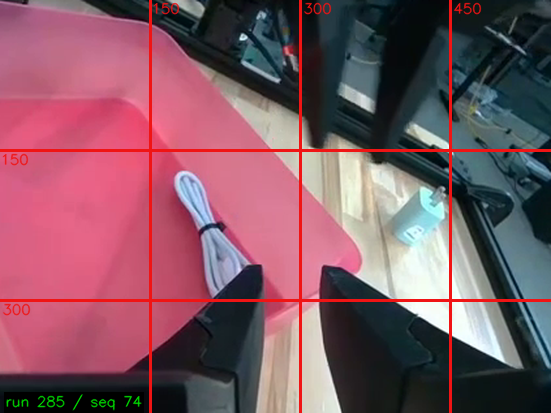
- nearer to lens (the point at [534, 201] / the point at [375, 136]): the point at [375, 136]
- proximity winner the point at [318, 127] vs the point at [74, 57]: the point at [318, 127]
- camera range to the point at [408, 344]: 0.067 metres
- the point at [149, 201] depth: 0.293 metres
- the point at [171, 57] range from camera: 0.331 metres
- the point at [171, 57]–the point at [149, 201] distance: 0.118 metres
